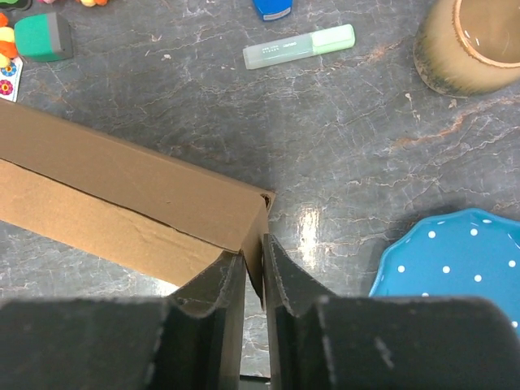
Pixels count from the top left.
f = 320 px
- How much does the wrist need to advance for the fingertips to be even with the box at column 159, row 215? Tell me briefly.
- Looks like 1.2 cm.
- how far in front of the tool tip is the green highlighter at column 336, row 38, along the approach
Tell me briefly.
- Around 25.3 cm to go.
- Is the pointing axis of your fingers within 4 cm of the green highlighter at column 336, row 38? (Y/N)
- N
